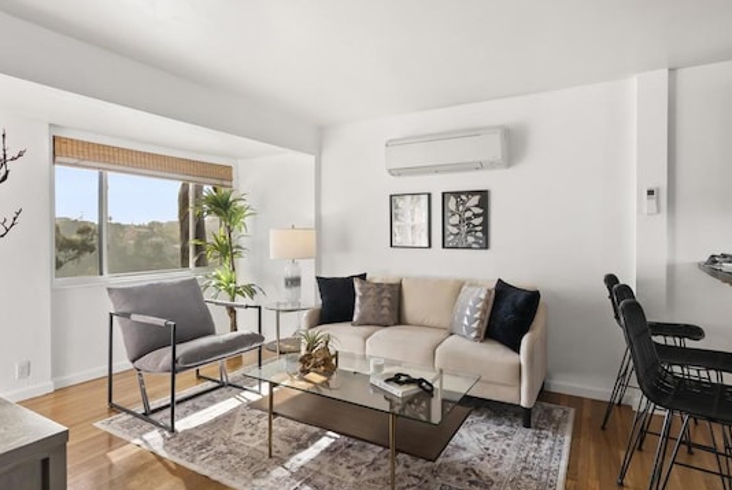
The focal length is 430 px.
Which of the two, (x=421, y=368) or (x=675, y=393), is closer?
(x=675, y=393)

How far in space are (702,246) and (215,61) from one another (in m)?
3.62

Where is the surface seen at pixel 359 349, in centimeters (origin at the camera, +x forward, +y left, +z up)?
(343, 5, -84)

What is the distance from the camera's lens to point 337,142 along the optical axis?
4579mm

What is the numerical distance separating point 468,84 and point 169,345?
9.82 feet

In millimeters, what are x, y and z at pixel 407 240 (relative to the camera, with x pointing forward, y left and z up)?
(4142, -410, 41)

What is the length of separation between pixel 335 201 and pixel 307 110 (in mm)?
997

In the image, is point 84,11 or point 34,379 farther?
point 34,379

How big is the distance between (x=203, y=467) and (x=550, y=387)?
8.75 ft

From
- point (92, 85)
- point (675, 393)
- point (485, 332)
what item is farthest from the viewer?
point (485, 332)

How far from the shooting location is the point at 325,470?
2313 mm

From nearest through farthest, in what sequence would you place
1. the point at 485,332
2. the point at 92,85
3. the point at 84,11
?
the point at 84,11
the point at 92,85
the point at 485,332

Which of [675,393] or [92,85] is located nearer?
[675,393]

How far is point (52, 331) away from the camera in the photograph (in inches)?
138

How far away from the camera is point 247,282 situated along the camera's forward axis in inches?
199

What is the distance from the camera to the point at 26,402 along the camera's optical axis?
3219mm

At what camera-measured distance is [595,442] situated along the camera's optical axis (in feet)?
8.51

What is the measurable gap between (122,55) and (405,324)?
2931 millimetres

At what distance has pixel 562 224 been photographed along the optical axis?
11.3 ft

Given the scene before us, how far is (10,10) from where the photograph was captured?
2.30m

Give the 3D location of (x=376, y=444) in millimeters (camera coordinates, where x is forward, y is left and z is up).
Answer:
(2148, -53, -999)

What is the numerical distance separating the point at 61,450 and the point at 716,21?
3449 mm

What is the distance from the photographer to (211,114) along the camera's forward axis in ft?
11.5
